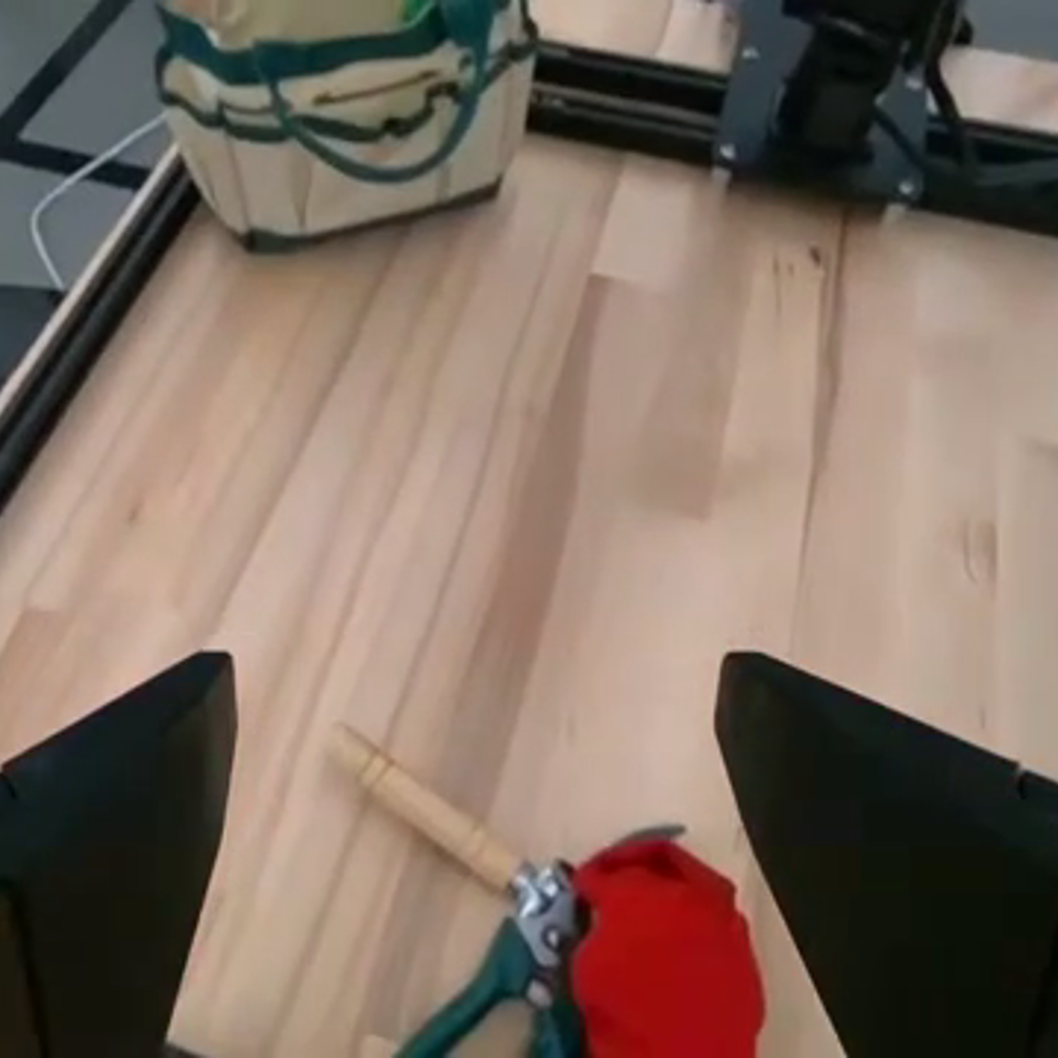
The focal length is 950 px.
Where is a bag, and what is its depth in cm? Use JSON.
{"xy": [342, 101], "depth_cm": 47.5}
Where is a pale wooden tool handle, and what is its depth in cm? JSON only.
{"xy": [439, 821], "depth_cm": 38.2}
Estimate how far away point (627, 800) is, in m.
0.406
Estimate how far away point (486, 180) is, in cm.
57.8
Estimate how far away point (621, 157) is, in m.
0.620
